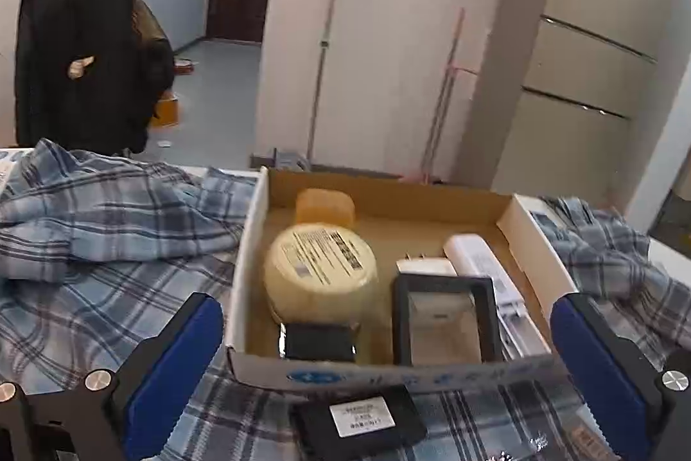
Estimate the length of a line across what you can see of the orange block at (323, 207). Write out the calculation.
Real size ~ 4.2 cm
Edges: (295, 205), (355, 210)
Size in pixels = sqrt((355 - 295)**2 + (210 - 205)**2) = 60 px
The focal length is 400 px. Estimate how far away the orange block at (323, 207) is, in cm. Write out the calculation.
Distance from the camera = focal length * real size / size in pixels = 400 * 4.2 / 60 = 28.0 cm
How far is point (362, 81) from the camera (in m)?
1.651
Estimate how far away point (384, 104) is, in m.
1.709
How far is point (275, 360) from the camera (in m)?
0.179
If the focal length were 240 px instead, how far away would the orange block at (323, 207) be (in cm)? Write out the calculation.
Distance from the camera = focal length * real size / size in pixels = 240 * 4.2 / 60 = 16.8 cm
